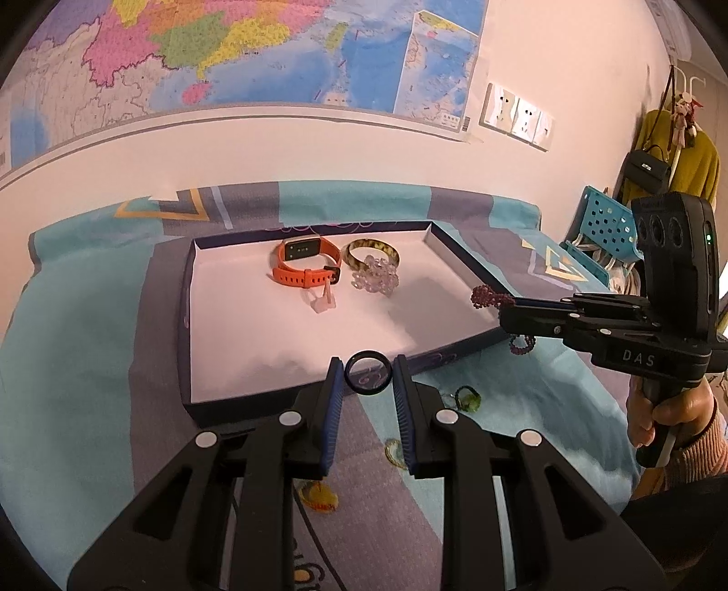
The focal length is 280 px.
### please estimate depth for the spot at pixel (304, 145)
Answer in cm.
34.0 centimeters

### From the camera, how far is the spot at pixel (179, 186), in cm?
29.5 centimeters

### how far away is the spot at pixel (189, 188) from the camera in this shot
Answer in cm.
30.4 centimeters

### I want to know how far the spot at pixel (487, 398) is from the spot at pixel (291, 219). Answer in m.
0.329 meters

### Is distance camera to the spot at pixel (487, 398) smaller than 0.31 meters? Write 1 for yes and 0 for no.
1

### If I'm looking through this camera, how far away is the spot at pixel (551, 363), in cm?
24.0 centimeters

